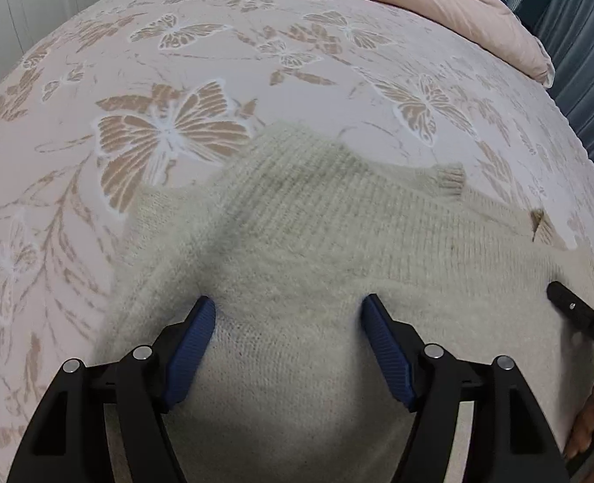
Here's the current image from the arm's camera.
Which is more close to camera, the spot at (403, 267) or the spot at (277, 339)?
The spot at (277, 339)
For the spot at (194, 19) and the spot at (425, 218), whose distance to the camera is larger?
The spot at (194, 19)
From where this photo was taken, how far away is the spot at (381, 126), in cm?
21.2cm
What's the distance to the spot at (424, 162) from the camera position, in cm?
20.5cm
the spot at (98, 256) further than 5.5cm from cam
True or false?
True
